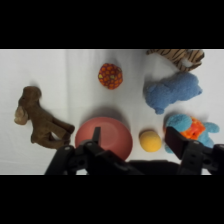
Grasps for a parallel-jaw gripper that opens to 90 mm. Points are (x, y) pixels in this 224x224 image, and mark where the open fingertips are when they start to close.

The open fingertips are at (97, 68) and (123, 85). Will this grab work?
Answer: Yes

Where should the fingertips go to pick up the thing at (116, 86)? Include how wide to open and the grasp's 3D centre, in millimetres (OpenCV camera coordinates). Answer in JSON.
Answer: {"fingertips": [[100, 61], [119, 89]], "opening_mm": 90, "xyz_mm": [-6, -105, 340]}

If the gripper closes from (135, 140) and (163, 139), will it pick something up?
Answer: Yes

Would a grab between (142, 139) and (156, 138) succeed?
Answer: No

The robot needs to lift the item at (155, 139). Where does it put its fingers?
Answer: [[137, 145], [161, 134]]

